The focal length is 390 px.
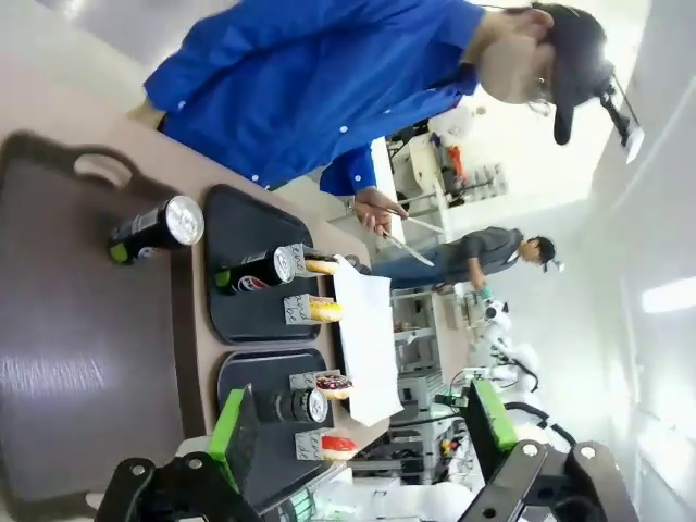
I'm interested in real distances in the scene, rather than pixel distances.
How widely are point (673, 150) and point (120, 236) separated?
2.855 meters

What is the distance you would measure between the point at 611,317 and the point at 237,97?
338.4 centimetres

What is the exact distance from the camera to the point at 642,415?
93.20 inches

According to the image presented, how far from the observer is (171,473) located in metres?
0.092

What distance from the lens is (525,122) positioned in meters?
3.275

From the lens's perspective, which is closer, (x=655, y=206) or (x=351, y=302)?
(x=351, y=302)

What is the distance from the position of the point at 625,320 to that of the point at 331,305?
9.869 ft

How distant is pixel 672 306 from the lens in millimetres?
2007

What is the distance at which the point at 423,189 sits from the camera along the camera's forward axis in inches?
121.98

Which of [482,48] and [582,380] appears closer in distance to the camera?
[482,48]

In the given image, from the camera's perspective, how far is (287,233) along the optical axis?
0.789 metres

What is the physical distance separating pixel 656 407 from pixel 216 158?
3232 millimetres

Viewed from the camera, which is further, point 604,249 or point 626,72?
point 604,249

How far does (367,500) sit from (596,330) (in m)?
2.984

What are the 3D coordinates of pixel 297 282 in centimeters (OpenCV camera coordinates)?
(-10.2, 3.1, 78.7)

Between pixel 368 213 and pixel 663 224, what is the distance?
2427 mm

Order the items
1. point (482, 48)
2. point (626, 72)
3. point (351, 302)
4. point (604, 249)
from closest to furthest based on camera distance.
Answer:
1. point (482, 48)
2. point (351, 302)
3. point (626, 72)
4. point (604, 249)

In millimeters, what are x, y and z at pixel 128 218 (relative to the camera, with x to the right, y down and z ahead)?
(-271, -60, 434)

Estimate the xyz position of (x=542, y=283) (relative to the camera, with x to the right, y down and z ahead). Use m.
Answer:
(1.724, 0.148, 3.216)

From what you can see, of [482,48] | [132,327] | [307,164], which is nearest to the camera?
[132,327]

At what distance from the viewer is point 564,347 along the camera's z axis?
3085mm

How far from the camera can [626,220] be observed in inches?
98.46

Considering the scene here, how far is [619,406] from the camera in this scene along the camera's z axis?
107.31 inches
